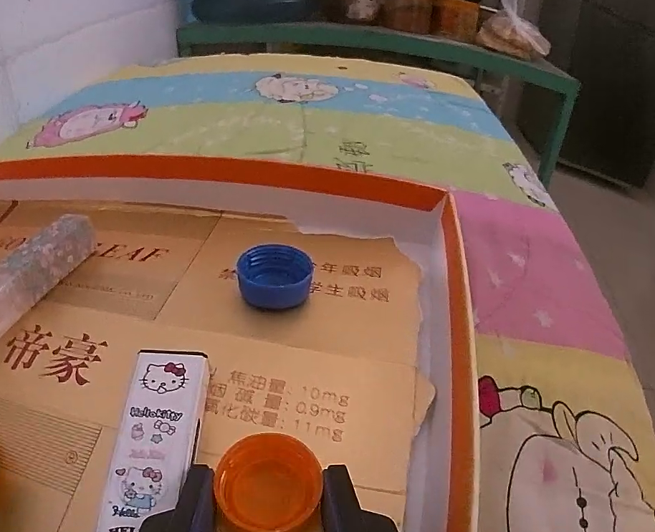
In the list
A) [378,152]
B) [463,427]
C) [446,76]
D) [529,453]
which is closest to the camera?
[463,427]

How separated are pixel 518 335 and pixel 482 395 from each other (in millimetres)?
42

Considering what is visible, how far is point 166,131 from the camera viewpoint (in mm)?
331

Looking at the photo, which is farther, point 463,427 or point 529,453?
point 529,453

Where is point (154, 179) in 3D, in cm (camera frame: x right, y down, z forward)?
(-9.0, -5.0, 22.3)

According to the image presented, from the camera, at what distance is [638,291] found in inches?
45.39

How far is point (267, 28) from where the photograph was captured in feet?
2.55

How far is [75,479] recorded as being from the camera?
0.361 ft

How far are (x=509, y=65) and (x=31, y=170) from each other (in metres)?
0.84

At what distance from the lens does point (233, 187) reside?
22.1 cm

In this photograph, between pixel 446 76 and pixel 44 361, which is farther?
pixel 446 76

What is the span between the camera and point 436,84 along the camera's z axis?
1.690 ft

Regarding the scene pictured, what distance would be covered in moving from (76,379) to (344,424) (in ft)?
0.32

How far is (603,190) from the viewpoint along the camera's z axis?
1699mm

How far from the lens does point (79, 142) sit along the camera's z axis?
325mm

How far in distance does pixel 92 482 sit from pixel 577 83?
0.99 m

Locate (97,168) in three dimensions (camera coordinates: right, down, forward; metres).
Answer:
(-0.125, -0.061, 0.222)

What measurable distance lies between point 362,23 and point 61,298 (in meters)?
0.86

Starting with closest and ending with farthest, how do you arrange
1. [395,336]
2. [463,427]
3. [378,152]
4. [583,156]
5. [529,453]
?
[463,427] < [529,453] < [395,336] < [378,152] < [583,156]

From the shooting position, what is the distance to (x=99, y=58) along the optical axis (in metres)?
0.53

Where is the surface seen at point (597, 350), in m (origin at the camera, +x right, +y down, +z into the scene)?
(0.132, 0.033, 0.183)

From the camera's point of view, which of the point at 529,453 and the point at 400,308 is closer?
the point at 529,453

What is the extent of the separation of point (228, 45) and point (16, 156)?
0.68m
